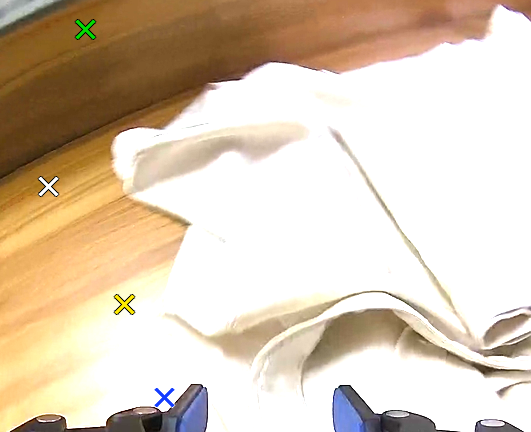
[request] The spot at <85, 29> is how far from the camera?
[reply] Roughly 32.9 centimeters from the viewpoint.
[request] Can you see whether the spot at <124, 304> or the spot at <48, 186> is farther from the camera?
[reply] I think the spot at <48, 186>.
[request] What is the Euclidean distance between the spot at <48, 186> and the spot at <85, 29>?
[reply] I'd say 14.0 centimeters.
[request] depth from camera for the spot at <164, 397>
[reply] That's 20.8 centimeters.
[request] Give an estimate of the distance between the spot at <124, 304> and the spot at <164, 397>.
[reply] approx 7.0 centimeters
